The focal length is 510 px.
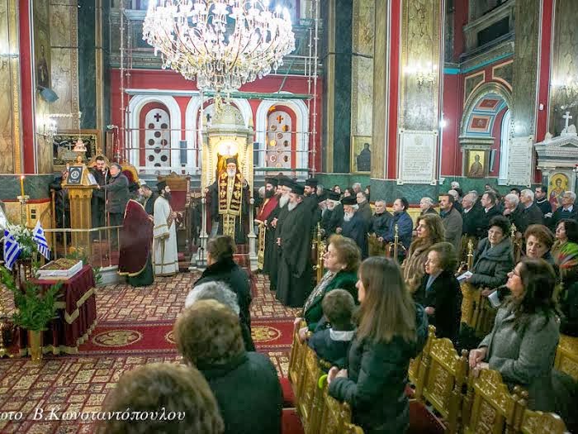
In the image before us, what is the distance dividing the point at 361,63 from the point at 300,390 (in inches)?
583

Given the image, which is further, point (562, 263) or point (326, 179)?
point (326, 179)

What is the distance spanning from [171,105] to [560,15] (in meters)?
11.9

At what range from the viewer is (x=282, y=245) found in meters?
7.49

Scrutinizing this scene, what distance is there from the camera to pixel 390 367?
238cm

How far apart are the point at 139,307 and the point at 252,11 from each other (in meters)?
5.37

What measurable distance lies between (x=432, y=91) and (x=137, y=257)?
664 cm

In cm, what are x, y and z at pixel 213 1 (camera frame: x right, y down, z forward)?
(-132, -378, 896)

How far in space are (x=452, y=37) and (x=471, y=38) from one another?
1002mm

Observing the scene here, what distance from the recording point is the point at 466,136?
1894 centimetres

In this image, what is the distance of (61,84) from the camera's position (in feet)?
53.0

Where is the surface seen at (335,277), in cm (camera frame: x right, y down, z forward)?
(35, 45, 379)

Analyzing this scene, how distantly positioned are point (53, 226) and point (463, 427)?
10.6 m

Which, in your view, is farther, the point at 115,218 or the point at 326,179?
the point at 326,179

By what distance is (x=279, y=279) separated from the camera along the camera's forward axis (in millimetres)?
7743

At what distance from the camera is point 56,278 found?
5333mm

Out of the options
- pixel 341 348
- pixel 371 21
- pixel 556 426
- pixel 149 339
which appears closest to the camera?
pixel 556 426

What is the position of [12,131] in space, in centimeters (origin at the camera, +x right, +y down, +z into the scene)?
(-556, -171, 1037)

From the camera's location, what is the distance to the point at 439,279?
4.02 m

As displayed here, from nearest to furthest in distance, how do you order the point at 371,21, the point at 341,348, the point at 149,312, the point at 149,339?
the point at 341,348 < the point at 149,339 < the point at 149,312 < the point at 371,21

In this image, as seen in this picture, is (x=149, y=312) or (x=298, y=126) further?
(x=298, y=126)

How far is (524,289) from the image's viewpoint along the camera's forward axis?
2.90 meters

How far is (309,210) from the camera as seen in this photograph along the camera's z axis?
7.44 m
